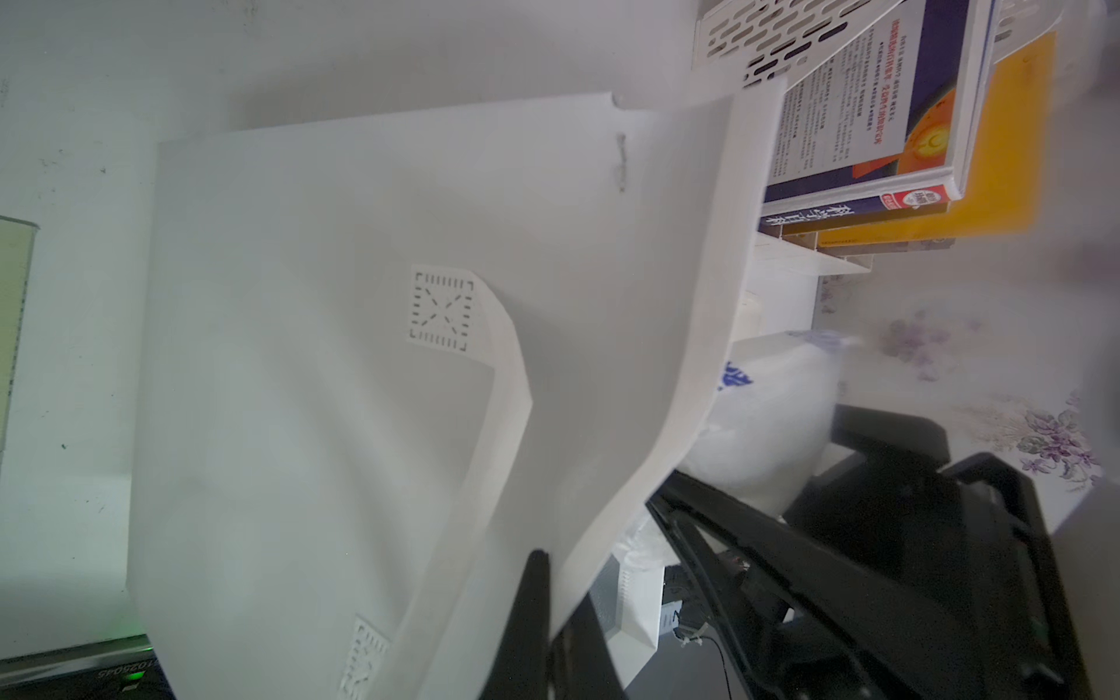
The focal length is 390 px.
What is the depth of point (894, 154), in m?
0.34
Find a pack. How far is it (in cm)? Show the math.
Position in the image: (770, 424)
Edge pixels: (734, 497), (810, 330)
Span in pixels = sqrt((810 - 734)^2 + (497 - 330)^2) = 183 px
Physical span: about 5.5 cm
Distance = focal length * physical span / span in pixels = 390 * 5.5 / 183 = 11.7 cm
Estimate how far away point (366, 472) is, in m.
0.12
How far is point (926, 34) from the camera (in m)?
0.33
